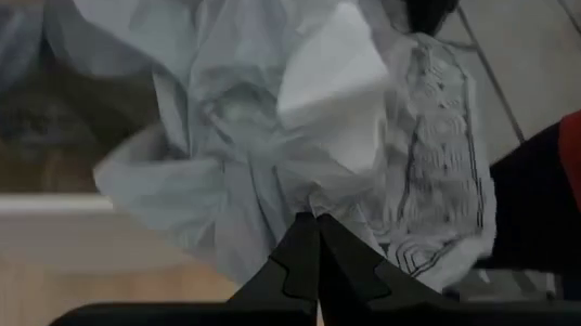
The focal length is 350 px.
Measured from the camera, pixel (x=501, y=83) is two hundred fifty-one centimetres away.
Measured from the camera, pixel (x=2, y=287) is thirty-one centimetres away.
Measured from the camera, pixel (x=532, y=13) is three hundred twenty-two centimetres away.
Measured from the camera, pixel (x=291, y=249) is eight centimetres away.
